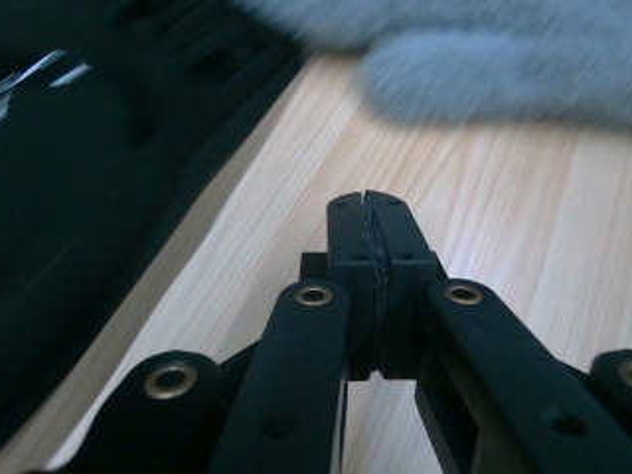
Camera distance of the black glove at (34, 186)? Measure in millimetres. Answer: 119 mm
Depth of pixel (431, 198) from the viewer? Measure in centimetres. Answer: 14.1 cm
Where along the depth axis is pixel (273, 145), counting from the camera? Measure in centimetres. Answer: 14.3 cm
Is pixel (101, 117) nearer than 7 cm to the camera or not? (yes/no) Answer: No
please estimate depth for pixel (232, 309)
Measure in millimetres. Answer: 120 mm
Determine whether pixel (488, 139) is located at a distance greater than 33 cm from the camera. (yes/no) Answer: No
